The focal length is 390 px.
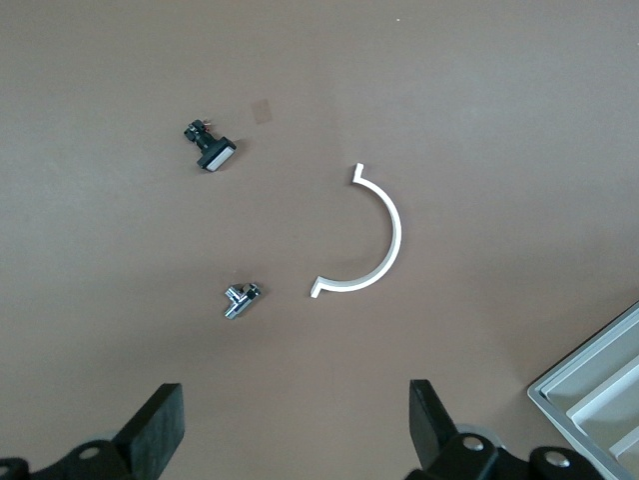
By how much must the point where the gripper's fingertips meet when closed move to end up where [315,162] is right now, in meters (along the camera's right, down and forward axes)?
(0.000, -0.174, 0.365)

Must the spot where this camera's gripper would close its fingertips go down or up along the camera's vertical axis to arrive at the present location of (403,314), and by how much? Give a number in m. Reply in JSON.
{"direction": "down", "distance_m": 0.040}

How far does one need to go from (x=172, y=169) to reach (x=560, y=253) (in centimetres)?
56.3

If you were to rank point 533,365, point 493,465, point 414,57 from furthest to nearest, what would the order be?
point 533,365 > point 414,57 > point 493,465

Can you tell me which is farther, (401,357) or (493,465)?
(401,357)

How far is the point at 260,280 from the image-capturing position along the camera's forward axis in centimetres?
55.6

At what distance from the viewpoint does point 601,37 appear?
0.508m

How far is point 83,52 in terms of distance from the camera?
0.501 metres

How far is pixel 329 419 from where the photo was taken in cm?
59.4

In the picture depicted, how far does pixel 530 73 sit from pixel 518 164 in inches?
4.72

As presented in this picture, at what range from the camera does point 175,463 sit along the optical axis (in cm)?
60.2

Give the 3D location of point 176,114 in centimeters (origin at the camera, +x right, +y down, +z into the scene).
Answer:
(-19.6, -17.4, 51.6)

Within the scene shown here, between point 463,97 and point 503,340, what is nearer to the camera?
point 463,97

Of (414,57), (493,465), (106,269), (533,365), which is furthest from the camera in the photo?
(533,365)

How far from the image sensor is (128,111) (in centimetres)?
51.4

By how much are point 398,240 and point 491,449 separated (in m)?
0.443

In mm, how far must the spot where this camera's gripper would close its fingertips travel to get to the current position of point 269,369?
438

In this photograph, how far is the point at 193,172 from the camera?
20.84 inches

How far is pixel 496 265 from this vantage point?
55.8 cm

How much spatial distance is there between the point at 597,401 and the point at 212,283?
0.535 metres

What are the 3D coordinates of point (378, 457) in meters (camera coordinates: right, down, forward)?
(0.089, 0.336, 0.607)

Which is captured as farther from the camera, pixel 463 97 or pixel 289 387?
pixel 289 387

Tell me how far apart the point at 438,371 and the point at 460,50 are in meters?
0.455

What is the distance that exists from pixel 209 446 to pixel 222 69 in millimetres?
554

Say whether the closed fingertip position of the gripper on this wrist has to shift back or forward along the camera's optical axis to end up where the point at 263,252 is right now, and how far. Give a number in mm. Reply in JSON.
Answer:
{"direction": "forward", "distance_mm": 384}

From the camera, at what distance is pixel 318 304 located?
56.3 centimetres

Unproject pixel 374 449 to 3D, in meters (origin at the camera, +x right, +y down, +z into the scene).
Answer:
(0.082, 0.322, 0.604)
